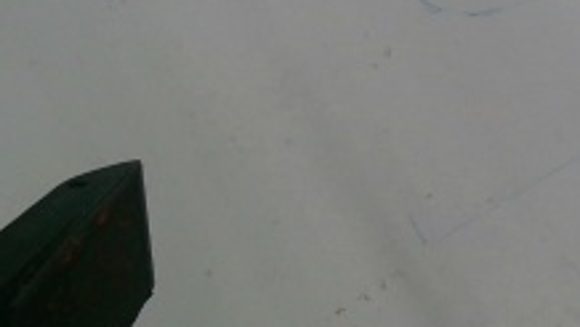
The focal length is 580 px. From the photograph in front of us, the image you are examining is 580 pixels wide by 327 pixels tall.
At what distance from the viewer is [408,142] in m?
0.243

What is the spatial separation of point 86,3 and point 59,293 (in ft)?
0.733

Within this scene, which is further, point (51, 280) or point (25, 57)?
point (25, 57)

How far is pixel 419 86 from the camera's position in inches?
9.65

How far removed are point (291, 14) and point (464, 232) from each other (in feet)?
0.395

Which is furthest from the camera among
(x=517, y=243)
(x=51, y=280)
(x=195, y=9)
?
(x=195, y=9)

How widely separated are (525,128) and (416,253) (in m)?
0.071

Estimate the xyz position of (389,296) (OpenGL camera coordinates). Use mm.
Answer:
(42, -55, -237)

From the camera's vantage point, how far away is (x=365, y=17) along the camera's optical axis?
0.824 ft

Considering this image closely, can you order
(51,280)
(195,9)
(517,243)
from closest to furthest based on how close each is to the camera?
(51,280), (517,243), (195,9)

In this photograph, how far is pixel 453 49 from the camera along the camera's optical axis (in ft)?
0.804

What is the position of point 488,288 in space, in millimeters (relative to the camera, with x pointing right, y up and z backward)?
(82, -52, -233)

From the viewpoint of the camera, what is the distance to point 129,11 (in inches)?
10.39

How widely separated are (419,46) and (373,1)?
0.093 feet

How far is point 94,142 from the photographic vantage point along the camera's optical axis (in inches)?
10.22

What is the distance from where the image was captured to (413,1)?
24.9 centimetres

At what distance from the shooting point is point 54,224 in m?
0.076

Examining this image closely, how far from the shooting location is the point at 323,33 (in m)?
0.252

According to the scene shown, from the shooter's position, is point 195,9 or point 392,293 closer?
point 392,293

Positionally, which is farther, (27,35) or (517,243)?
(27,35)

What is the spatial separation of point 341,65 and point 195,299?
0.384 ft

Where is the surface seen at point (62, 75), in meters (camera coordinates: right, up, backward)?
(-0.099, 0.039, -0.264)

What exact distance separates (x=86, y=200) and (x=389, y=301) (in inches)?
6.99
